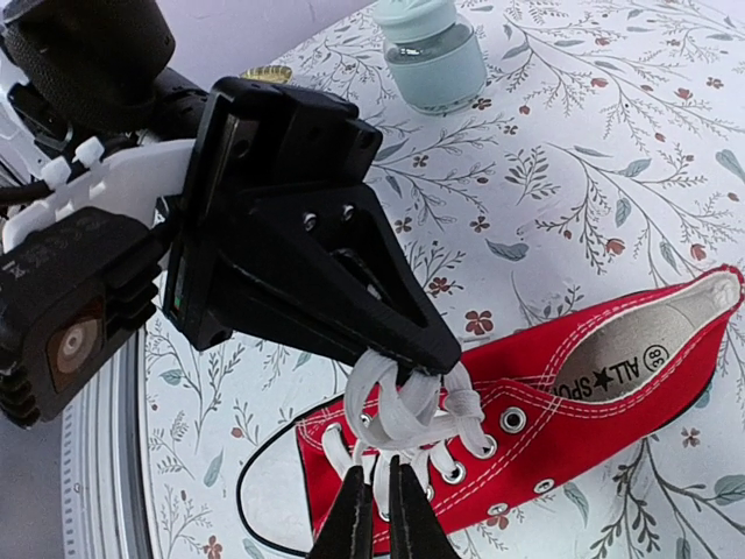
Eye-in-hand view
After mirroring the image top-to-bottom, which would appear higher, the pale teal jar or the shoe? the shoe
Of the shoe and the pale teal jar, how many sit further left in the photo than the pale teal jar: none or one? none
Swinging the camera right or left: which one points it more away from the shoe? left
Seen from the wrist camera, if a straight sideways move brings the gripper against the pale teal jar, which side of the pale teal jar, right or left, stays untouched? right
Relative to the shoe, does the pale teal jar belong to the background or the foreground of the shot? the background
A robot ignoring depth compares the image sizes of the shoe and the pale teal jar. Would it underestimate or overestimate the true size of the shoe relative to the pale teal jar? overestimate
